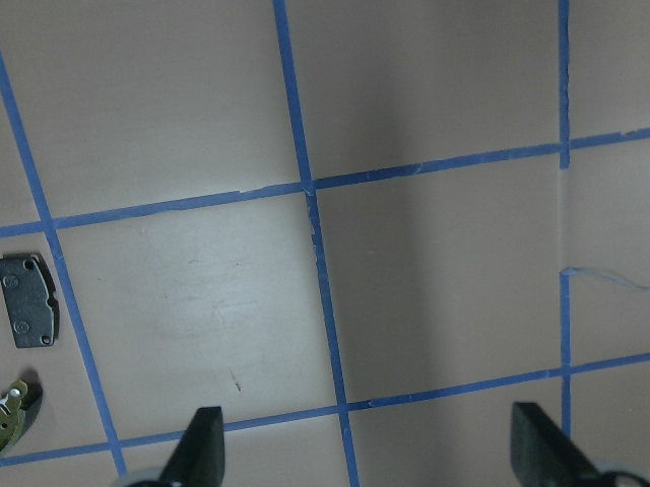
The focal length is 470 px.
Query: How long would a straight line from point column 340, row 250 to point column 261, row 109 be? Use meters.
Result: Between point column 340, row 250 and point column 261, row 109, the distance is 0.148 m.
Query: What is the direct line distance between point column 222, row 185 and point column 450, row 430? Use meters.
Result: Straight-line distance, point column 222, row 185 to point column 450, row 430: 0.354 m.
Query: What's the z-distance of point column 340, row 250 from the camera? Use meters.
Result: The z-distance from the camera to point column 340, row 250 is 0.453 m.
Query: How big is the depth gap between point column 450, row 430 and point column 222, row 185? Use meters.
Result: Behind point column 222, row 185, at a greater camera distance, sits point column 450, row 430, by 0.082 m.
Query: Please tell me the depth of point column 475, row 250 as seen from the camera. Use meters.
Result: The camera depth at point column 475, row 250 is 0.461 m.
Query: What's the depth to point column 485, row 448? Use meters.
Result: The depth of point column 485, row 448 is 0.522 m.
